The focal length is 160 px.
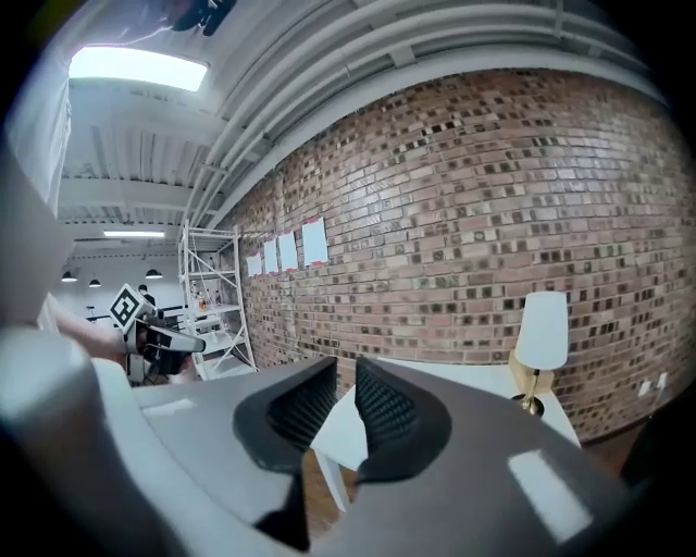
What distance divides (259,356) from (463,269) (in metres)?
2.088

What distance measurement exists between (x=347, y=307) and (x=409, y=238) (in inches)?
20.70

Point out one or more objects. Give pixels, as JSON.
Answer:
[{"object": "lamp", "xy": [542, 333]}]

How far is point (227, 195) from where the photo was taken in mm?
2045

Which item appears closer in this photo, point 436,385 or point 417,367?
point 436,385

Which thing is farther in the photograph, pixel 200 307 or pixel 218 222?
pixel 218 222

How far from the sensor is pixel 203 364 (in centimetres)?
131.9

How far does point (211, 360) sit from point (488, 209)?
3.190 m

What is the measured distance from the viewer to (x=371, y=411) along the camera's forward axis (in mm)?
85

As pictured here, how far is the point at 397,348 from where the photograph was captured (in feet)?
2.699

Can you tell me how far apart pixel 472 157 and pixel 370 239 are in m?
0.667

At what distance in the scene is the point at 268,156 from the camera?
1404mm

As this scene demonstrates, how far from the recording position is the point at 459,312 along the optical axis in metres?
0.653

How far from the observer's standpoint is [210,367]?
5.128 feet

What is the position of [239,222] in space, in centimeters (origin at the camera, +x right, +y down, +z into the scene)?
(-133.8, -68.1, 177.1)

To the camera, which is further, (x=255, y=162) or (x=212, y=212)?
(x=212, y=212)

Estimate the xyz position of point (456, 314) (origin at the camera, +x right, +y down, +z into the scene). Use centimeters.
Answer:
(49.8, 17.3, 66.2)

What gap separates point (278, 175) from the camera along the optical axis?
1304 mm
